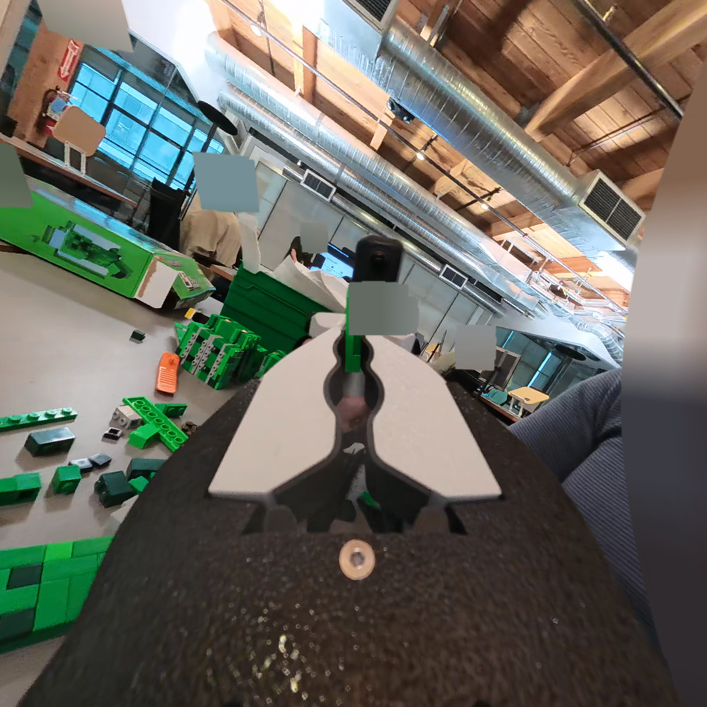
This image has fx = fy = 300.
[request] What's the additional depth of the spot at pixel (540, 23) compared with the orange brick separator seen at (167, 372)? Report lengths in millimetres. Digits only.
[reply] 1925
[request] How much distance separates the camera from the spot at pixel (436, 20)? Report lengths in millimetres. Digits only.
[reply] 2248
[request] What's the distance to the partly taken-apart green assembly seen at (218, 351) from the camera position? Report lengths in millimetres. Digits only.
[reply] 321
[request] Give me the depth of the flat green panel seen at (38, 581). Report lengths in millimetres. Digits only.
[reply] 106
